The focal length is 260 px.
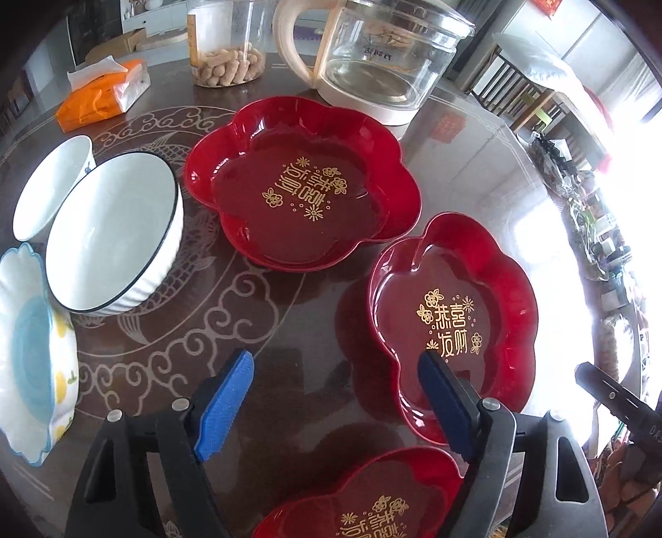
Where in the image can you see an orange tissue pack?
(103,91)

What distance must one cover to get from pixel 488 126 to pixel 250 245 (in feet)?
1.654

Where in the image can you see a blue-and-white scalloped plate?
(29,352)

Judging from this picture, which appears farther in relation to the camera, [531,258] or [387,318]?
[531,258]

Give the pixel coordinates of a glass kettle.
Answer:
(372, 54)

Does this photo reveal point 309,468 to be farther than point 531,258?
No

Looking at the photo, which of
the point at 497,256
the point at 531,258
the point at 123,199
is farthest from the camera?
the point at 531,258

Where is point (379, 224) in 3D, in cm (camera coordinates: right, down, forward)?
(3.6, -4.9, 20.1)

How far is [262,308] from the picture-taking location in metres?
0.168

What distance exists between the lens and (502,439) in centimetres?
5.1

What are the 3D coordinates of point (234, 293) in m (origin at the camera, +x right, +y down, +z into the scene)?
(-0.069, 0.006, 0.167)

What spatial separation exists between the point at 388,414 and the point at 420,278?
0.108 metres

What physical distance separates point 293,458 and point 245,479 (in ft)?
0.125

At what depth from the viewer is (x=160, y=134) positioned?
7.50 inches

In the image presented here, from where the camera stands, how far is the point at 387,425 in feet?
0.533

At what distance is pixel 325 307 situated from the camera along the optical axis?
0.588ft

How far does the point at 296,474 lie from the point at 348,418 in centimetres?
5.6

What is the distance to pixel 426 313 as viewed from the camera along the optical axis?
190 millimetres

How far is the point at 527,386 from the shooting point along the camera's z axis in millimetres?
158

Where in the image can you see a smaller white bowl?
(49, 186)

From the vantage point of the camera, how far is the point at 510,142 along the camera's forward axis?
0.377m
